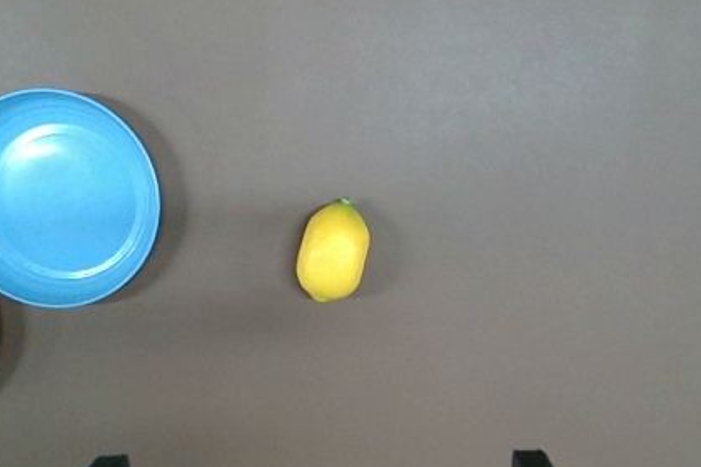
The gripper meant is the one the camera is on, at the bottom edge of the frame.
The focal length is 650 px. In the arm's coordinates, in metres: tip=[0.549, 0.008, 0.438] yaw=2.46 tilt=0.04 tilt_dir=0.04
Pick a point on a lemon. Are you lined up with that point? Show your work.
Lemon: pixel (332, 251)
Spot straight below the gripper: (362, 231)
Error right in the picture: about -0.025 m
Error up in the picture: about -0.015 m
Picture right, in the arm's axes = (cos(yaw), sin(yaw)) = (cos(2.46), sin(2.46)) = (-0.777, 0.630)
Picture up, in the arm's axes = (-sin(yaw), cos(yaw)) = (-0.630, -0.777)
Move = error right * picture right + error up * picture up = -0.025 * (-0.777, 0.630) + (-0.015) * (-0.630, -0.777) = (0.029, -0.004) m
Goal = tip + move = (0.549, 0.008) + (0.029, -0.004) = (0.578, 0.004) m
Distance to move = sqrt(0.029^2 + (-0.004)^2) = 0.029 m
Lined up (within 0.02 m)? 0.029 >= 0.02, so no
